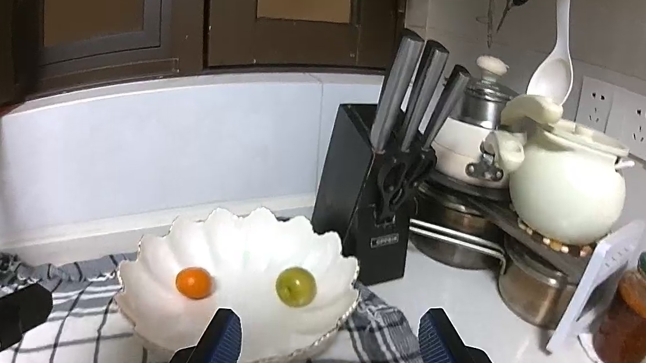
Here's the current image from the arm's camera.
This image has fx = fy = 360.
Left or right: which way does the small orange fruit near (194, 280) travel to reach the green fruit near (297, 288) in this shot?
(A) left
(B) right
(B)
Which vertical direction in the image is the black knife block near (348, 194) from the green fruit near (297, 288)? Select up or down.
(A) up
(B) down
(A)
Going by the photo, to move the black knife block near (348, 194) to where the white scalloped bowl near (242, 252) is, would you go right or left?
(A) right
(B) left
(B)
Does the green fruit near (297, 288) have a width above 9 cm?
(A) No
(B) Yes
(A)
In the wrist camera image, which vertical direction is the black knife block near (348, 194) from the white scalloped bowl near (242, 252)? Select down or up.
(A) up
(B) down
(A)
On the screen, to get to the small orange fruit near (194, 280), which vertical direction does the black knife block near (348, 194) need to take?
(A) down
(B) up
(A)
